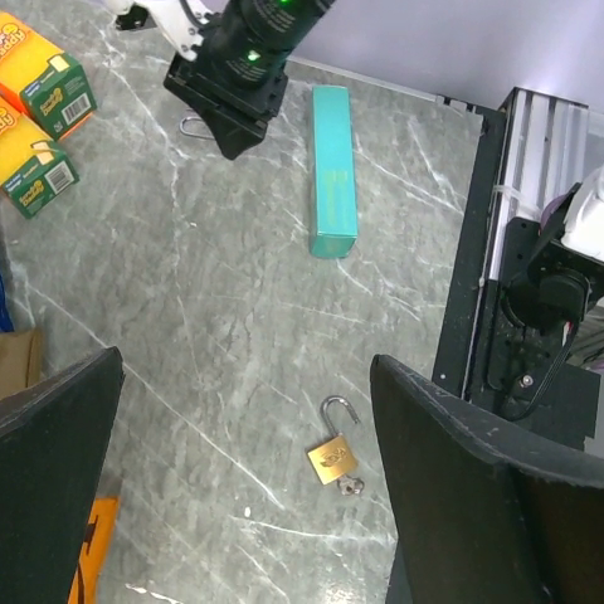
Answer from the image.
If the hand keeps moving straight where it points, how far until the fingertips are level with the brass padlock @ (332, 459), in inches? 3.7 inches
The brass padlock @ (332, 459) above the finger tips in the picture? no
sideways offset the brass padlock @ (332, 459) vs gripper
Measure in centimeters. right 6.5 centimeters
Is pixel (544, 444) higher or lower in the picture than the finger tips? lower
